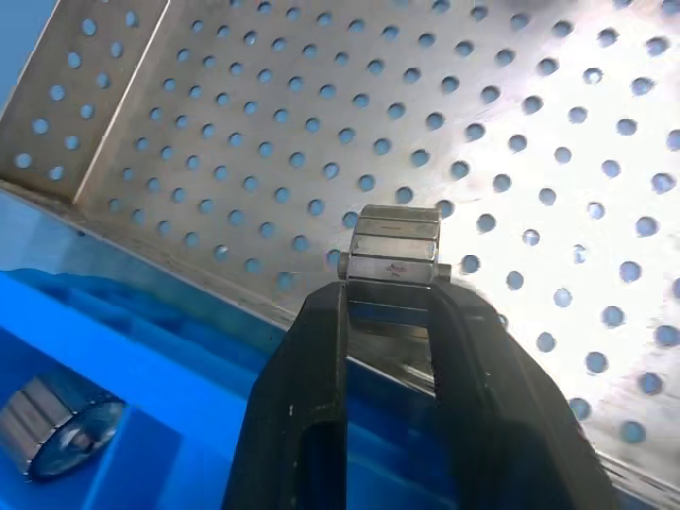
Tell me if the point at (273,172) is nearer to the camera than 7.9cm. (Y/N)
N

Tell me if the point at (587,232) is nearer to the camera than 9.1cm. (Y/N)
N

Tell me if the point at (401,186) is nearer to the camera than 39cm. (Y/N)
Y

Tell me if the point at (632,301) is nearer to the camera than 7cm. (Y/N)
N

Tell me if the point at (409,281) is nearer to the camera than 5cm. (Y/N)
N

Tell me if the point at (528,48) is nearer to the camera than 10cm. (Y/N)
N

